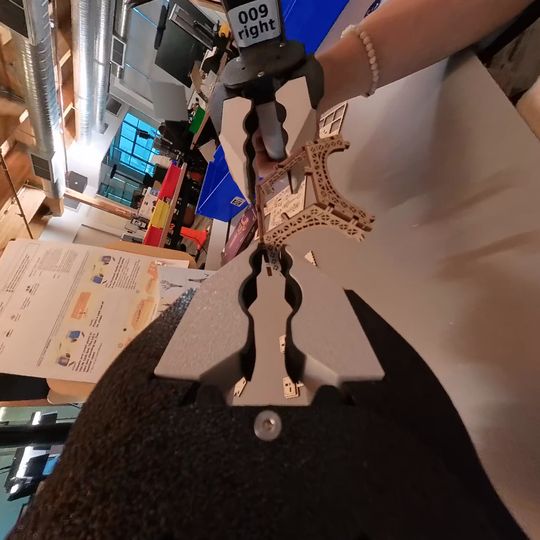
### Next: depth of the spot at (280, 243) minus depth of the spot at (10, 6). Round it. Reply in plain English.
That's about -2.3 m.

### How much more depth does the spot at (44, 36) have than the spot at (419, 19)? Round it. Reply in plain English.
Around 2.6 m, I think.

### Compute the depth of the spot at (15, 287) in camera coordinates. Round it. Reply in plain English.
0.5 m, roughly.

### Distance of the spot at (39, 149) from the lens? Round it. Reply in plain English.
Somewhere near 4.0 m.

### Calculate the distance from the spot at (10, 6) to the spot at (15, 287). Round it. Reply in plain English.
That's roughly 4.1 m.

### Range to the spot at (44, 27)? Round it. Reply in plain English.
Maybe 2.7 m.

